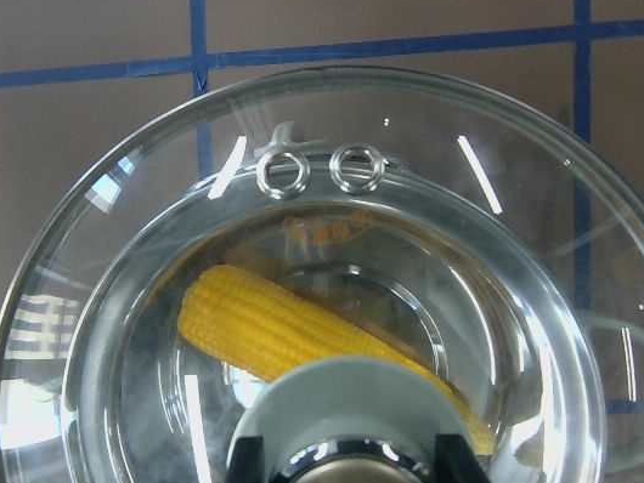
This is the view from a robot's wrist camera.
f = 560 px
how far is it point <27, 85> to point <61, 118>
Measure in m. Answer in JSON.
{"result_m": 0.033}
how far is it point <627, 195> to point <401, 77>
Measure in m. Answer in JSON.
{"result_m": 0.085}
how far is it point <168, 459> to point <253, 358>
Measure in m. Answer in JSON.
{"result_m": 0.061}
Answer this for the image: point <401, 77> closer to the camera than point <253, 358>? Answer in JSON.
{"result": true}
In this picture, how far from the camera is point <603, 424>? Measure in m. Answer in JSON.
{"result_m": 0.222}
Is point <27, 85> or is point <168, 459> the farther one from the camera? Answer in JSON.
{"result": "point <27, 85>"}
